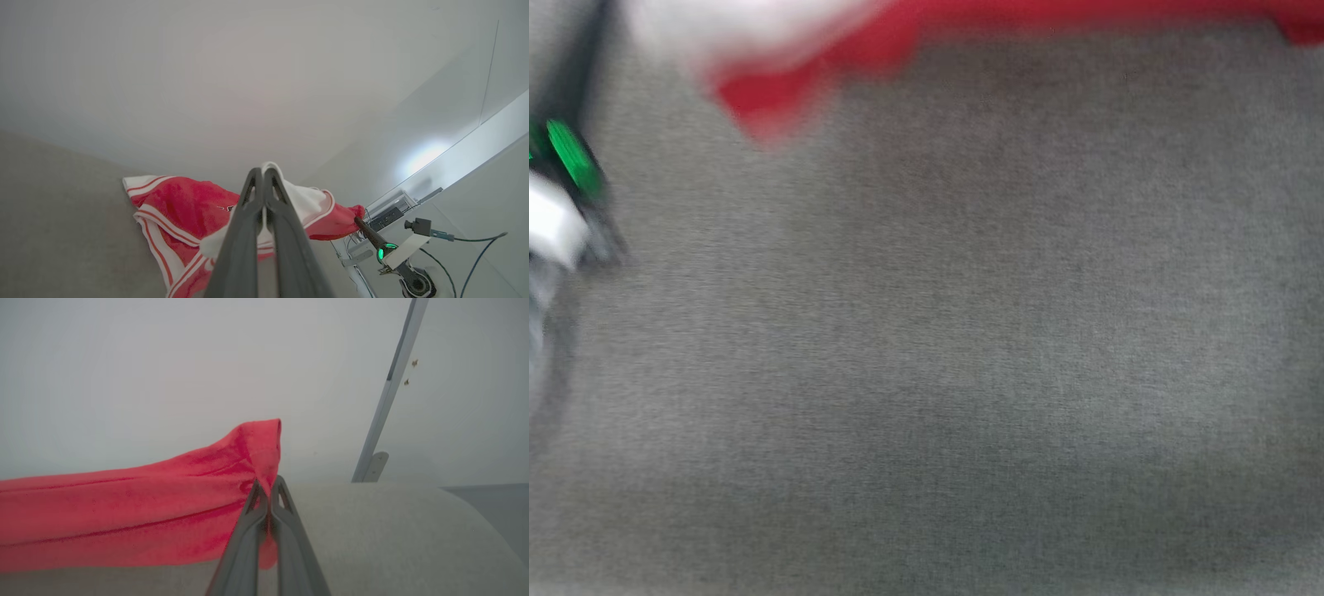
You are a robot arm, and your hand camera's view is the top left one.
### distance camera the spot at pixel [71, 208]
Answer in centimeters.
26 cm, roughly.

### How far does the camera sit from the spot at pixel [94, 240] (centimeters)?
Estimated at 25 cm.

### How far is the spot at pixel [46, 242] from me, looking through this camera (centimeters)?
It's 21 cm away.

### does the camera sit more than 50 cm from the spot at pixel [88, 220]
Nope

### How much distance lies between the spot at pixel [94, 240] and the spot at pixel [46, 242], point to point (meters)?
Approximately 0.05 m.

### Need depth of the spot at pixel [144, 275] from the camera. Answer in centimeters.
Somewhere near 26 cm.

